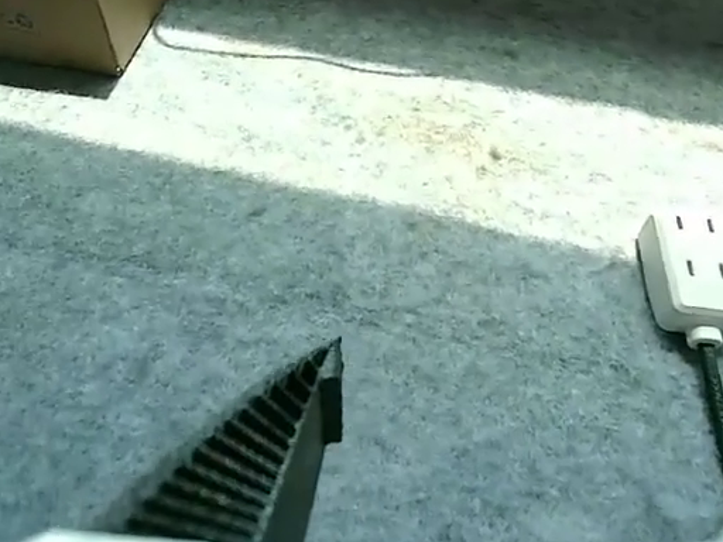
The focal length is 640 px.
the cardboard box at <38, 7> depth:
28.3 cm
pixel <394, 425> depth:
21.1 cm
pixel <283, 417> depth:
10.4 cm
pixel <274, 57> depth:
32.5 cm
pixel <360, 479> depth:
20.0 cm
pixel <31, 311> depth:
23.0 cm
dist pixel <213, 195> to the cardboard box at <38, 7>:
11.7 cm
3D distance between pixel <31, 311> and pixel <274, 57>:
17.2 cm
